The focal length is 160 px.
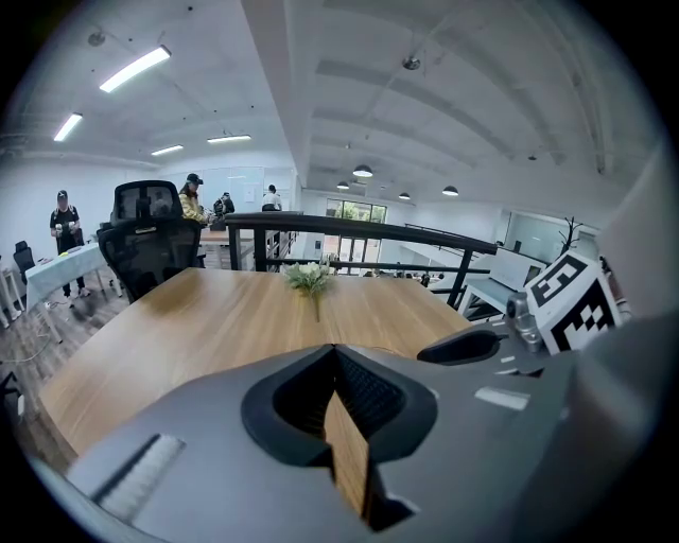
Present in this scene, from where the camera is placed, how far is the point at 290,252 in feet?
10.92

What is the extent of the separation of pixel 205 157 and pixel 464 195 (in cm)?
845.6

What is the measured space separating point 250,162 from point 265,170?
1.662ft

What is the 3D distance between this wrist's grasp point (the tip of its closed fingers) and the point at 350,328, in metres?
0.34

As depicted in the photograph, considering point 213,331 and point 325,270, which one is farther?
point 325,270

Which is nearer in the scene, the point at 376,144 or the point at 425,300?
the point at 425,300

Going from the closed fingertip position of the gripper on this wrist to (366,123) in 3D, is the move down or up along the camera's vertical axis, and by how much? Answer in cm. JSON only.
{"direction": "up", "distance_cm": 361.2}

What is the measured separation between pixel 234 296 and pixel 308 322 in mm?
287

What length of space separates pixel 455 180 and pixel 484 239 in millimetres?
2349

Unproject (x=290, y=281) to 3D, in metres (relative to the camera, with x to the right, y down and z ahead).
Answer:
(-0.184, 0.052, 0.616)

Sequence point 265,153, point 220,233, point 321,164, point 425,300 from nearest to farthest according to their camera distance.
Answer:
1. point 425,300
2. point 220,233
3. point 265,153
4. point 321,164

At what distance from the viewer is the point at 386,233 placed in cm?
84.1

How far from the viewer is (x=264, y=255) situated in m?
0.79

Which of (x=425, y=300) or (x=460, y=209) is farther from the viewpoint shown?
(x=460, y=209)

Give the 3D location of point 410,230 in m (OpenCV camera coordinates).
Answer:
(0.422, -0.218, 0.855)

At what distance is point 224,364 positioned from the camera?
0.26m

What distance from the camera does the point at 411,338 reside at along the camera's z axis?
1.309ft

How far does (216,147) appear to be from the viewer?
335.6 centimetres

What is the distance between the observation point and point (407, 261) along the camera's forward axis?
6.86 meters

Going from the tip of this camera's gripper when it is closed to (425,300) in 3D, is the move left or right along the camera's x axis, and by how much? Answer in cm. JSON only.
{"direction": "right", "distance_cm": 37.0}

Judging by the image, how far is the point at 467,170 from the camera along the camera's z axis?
4.02 m

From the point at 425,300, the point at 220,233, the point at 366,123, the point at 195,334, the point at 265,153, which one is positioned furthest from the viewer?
the point at 265,153

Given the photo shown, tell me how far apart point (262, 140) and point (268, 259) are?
4811 mm

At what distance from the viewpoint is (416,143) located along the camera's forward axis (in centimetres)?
351.9

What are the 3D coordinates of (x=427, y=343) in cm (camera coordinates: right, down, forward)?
(25.0, 20.7, 38.2)

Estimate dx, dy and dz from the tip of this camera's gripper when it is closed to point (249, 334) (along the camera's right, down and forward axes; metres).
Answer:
(-0.224, 0.112, 0.242)

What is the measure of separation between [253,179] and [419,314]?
540.4 centimetres
